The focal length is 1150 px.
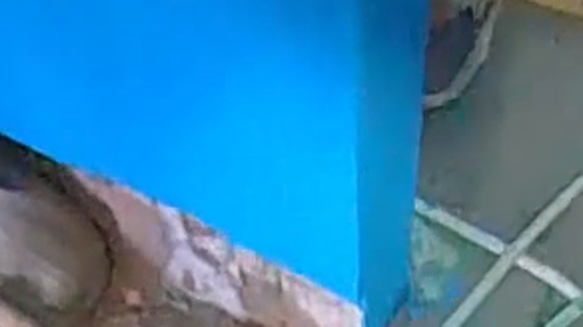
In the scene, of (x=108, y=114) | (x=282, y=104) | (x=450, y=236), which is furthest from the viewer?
(x=450, y=236)

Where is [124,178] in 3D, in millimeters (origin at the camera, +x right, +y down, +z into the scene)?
(-210, 19, 1477)

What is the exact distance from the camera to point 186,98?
136.3 cm

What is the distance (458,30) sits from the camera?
1.673m

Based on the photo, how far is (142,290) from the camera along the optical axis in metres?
1.500

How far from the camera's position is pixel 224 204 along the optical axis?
1.372 metres

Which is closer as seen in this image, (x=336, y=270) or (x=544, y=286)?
(x=336, y=270)

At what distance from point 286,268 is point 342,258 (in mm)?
66

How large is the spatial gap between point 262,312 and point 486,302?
12.06 inches

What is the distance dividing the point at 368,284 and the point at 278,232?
12.1 cm

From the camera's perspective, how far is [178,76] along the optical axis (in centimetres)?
135.0

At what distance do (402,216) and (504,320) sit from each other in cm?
31.5

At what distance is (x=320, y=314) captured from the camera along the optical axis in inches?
53.96

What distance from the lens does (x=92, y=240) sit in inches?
58.54

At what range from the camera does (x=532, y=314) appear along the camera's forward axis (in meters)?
1.511

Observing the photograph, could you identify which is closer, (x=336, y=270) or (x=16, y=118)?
(x=336, y=270)

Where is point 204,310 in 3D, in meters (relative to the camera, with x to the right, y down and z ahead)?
(-0.115, 0.195, 1.534)

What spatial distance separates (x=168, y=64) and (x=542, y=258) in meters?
0.581

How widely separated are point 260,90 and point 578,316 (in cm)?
55.1

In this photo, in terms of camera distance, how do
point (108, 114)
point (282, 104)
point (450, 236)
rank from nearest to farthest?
1. point (282, 104)
2. point (108, 114)
3. point (450, 236)

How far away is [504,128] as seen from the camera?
6.652 feet

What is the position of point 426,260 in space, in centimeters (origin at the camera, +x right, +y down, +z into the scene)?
(19.0, 13.6, 160.9)
